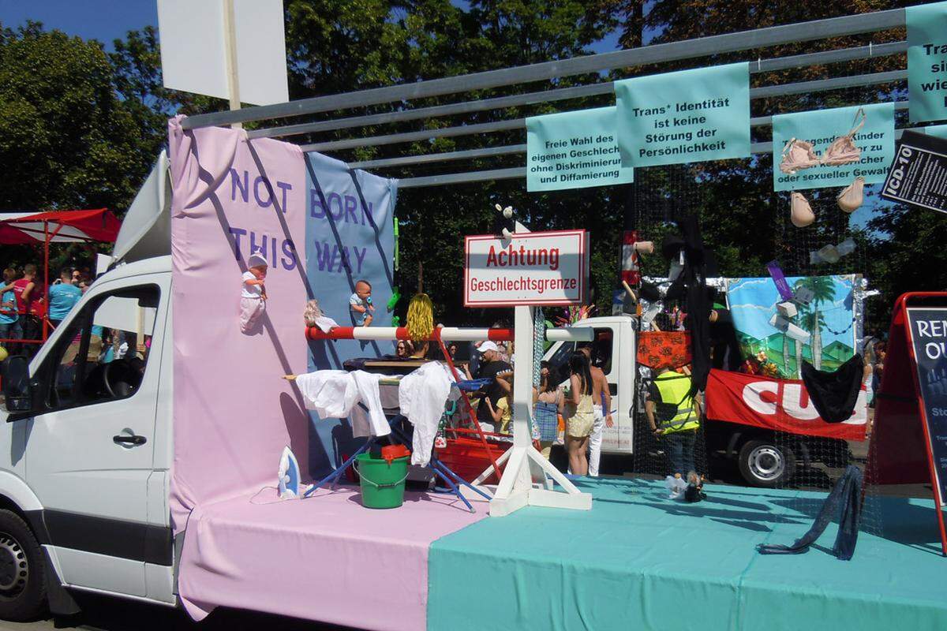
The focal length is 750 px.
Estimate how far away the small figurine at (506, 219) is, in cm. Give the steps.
Edges: (504, 206), (505, 239)
True size ≈ 22.8 cm
Size in the image = √((505 − 504)² + (239 − 206)²) = 33 px
Distance = focal length × true size ÷ size in the image = 750 × 22.8 ÷ 33 = 518.2 cm
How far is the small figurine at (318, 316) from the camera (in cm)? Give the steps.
Edges: (305, 304), (330, 331)
True size ≈ 27.3 cm
Size in the image = √((330 − 305)² + (331 − 304)²) = 37 px
Distance = focal length × true size ÷ size in the image = 750 × 27.3 ÷ 37 = 553.4 cm
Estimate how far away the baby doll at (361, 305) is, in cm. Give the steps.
Edges: (360, 279), (364, 326)
True size ≈ 39.2 cm
Size in the image = √((364 − 360)² + (326 − 279)²) = 47 px
Distance = focal length × true size ÷ size in the image = 750 × 39.2 ÷ 47 = 625.5 cm
